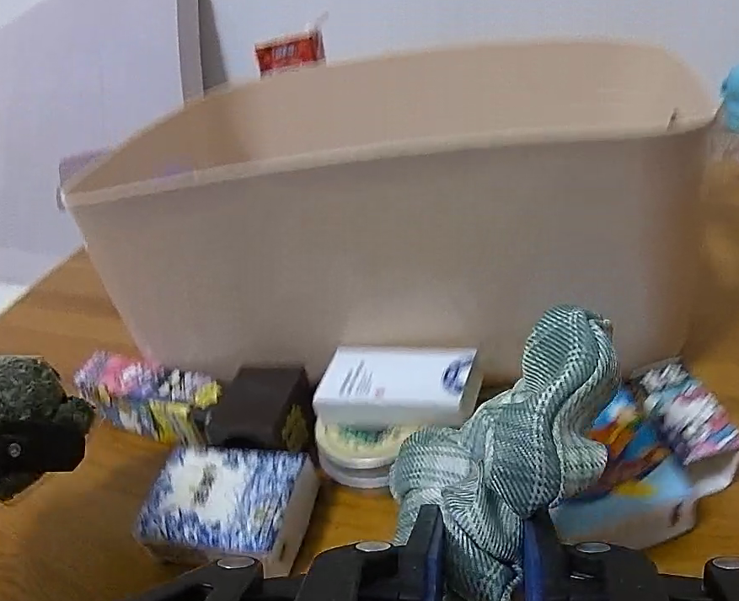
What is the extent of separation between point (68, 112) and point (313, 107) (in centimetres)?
74.6

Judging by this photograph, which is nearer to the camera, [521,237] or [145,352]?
[521,237]

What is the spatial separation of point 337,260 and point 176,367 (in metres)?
0.120

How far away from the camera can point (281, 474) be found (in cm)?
22.7

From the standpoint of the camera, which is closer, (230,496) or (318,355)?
(230,496)

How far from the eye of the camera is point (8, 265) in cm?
123.5

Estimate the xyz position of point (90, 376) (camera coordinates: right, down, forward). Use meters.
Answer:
(-0.154, 0.037, 0.318)

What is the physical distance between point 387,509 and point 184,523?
3.08 inches

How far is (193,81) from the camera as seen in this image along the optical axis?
833mm

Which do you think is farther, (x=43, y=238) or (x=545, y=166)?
(x=43, y=238)

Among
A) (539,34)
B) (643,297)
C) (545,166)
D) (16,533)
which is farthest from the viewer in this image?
(539,34)

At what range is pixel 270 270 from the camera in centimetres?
24.8

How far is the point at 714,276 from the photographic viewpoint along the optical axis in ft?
1.032

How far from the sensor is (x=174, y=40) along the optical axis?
0.797 meters

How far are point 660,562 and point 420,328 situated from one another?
12.8cm

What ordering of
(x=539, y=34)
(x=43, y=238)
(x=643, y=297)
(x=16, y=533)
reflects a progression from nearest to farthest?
(x=643, y=297) → (x=16, y=533) → (x=539, y=34) → (x=43, y=238)

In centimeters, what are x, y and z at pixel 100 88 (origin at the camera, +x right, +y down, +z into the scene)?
(-43.5, -33.9, 89.7)

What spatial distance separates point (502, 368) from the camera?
254 mm

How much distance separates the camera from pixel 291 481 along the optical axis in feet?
0.734

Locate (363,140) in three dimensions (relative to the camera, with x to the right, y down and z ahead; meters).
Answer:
(-0.006, -0.108, 0.418)

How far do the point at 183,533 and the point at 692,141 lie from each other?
8.94 inches

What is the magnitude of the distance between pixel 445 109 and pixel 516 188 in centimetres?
20.7

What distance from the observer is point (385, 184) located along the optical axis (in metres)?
0.213
